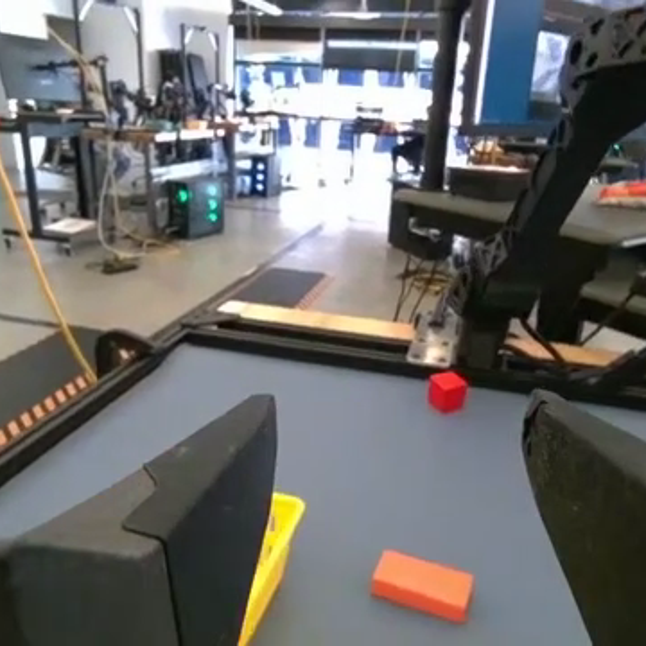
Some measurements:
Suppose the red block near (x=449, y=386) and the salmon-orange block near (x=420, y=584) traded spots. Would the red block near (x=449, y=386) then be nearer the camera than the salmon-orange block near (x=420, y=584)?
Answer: yes
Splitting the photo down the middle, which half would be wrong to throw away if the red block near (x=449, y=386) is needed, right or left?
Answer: right
